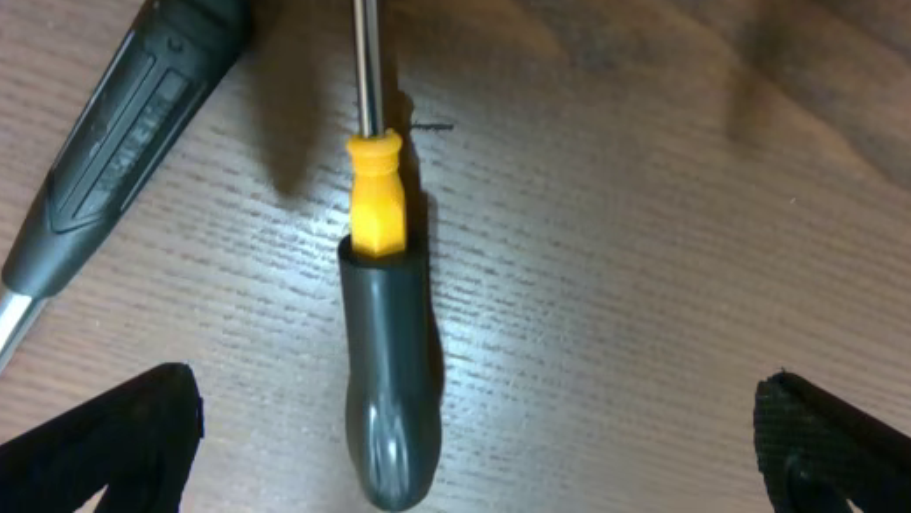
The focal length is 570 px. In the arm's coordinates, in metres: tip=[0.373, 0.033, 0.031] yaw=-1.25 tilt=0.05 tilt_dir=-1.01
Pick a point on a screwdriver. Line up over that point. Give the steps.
Screwdriver: at (382, 258)
Spot straight below the gripper: (467, 265)
Error right in the picture ≈ -0.017 m
Error up in the picture ≈ 0.011 m
Picture right, in the arm's axes = (cos(yaw), sin(yaw)) = (cos(-1.25), sin(-1.25)) = (0.315, -0.949)
Picture up, in the arm's axes = (-sin(yaw), cos(yaw)) = (0.949, 0.315)
Move = error right · picture right + error up · picture up = -0.017 · (0.315, -0.949) + 0.011 · (0.949, 0.315) = (0.005, 0.020) m
Goal = tip + move = (0.373, 0.033) + (0.005, 0.020) = (0.378, 0.053) m
Distance to move = √(0.005² + 0.020²) = 0.021 m
Lined up to begin with (within 0.02 m)? 0.021 ≥ 0.02, so no
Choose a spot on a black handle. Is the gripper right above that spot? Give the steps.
Black handle: at (188, 34)
Spot straight below the gripper: (467, 265)
Error right in the picture ≈ -0.048 m
Error up in the picture ≈ 0.054 m
Picture right, in the arm's axes = (cos(yaw), sin(yaw)) = (cos(-1.25), sin(-1.25)) = (0.315, -0.949)
Picture up, in the arm's axes = (-sin(yaw), cos(yaw)) = (0.949, 0.315)
Move = error right · picture right + error up · picture up = -0.048 · (0.315, -0.949) + 0.054 · (0.949, 0.315) = (0.036, 0.063) m
Goal = tip + move = (0.373, 0.033) + (0.036, 0.063) = (0.409, 0.096) m
Distance to move = √(0.036² + 0.063²) = 0.073 m
Lined up (within 0.02 m)? 0.073 ≥ 0.02, so no
